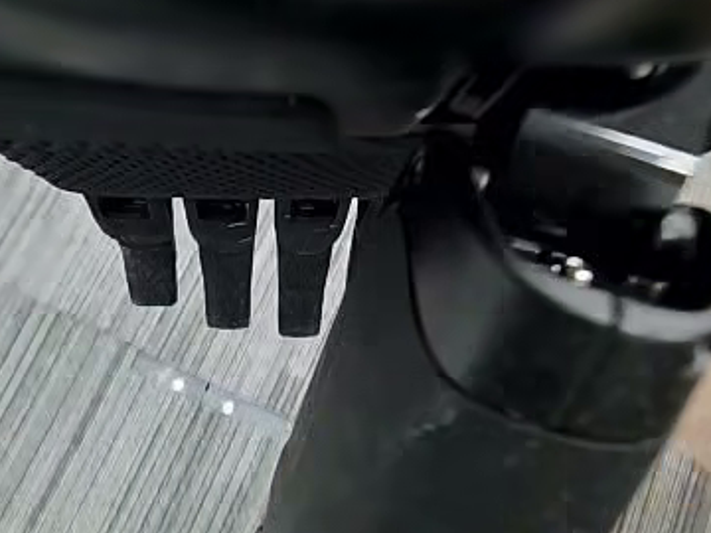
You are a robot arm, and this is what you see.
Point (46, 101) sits 5.6 centimeters from the camera.
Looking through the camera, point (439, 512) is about 7.0 centimeters away.
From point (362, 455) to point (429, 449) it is 0.9 centimeters.
